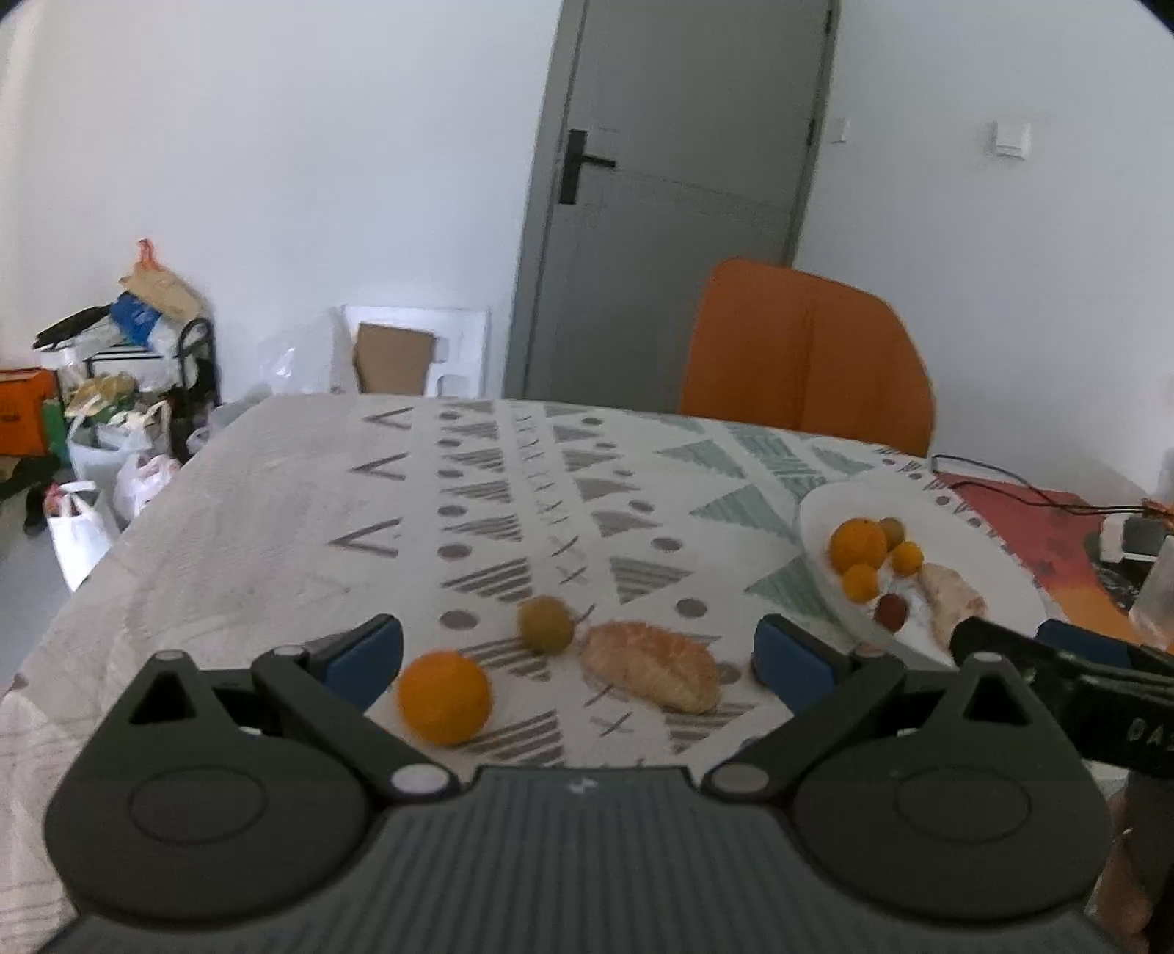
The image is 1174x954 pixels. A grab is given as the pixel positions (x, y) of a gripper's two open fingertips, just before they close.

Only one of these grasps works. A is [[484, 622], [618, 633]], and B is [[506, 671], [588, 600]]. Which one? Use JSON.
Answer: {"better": "B", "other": "blocked"}

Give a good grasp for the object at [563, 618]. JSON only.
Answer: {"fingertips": [[525, 586], [584, 676]]}

